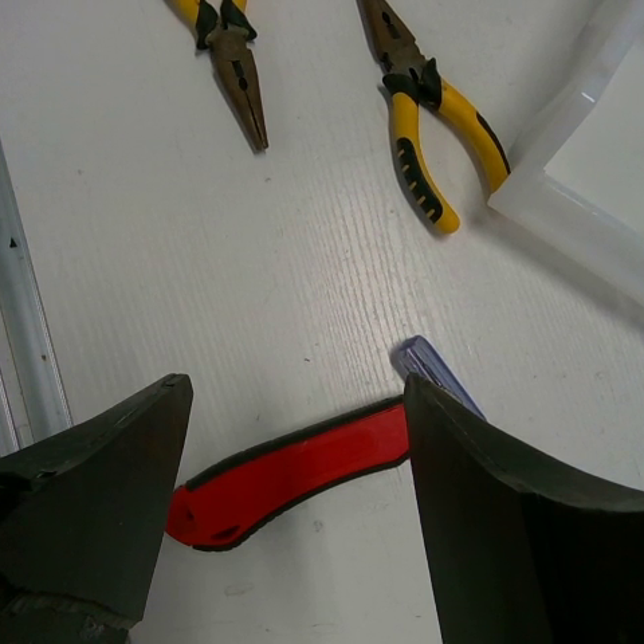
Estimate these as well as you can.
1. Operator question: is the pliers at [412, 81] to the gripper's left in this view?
No
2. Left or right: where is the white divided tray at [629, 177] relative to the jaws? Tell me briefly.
Hmm, right.
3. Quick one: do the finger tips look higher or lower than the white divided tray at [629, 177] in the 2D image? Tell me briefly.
The finger tips are lower in the 2D image.
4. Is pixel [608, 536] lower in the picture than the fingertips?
Yes.
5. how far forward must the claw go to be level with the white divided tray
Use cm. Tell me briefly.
That'd be 18.7cm.
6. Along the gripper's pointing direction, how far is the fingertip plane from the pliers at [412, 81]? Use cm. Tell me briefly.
21.4cm forward.
